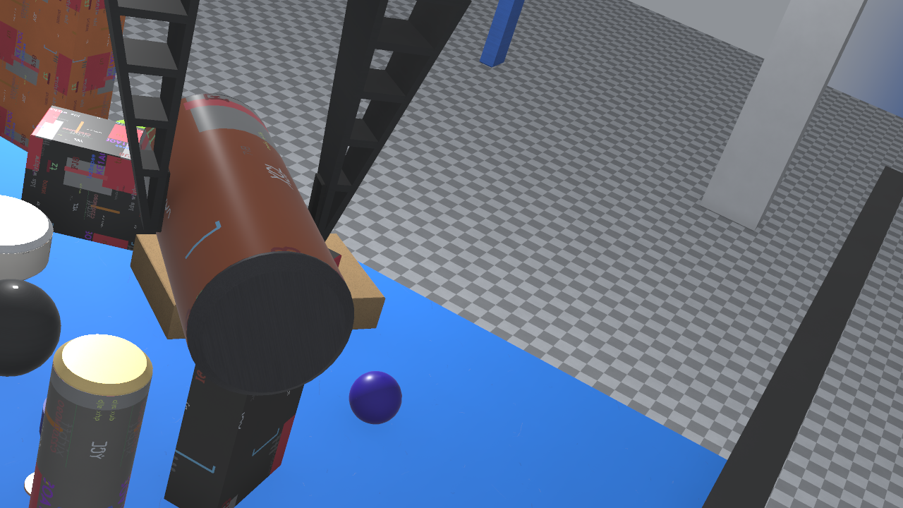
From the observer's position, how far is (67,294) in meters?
0.915

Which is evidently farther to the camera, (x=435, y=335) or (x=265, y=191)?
(x=435, y=335)

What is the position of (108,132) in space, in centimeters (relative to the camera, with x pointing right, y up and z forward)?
(-28.7, 10.2, 98.5)

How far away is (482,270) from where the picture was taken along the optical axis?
2.618m

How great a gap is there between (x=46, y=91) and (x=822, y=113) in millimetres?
3965

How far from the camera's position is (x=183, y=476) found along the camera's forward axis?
0.740 meters

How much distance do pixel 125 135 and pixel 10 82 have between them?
0.533ft

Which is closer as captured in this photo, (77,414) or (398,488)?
(77,414)

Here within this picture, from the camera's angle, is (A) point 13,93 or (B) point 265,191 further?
(A) point 13,93

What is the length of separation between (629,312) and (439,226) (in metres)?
0.481

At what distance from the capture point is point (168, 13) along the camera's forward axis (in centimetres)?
35.7

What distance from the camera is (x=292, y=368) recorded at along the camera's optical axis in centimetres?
37.4

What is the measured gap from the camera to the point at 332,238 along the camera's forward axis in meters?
1.049

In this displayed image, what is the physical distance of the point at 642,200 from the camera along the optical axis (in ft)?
10.653

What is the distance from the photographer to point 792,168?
3867 millimetres

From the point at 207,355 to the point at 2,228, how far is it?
609 mm

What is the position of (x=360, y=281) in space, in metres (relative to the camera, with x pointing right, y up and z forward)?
(-0.078, -0.023, 1.000)
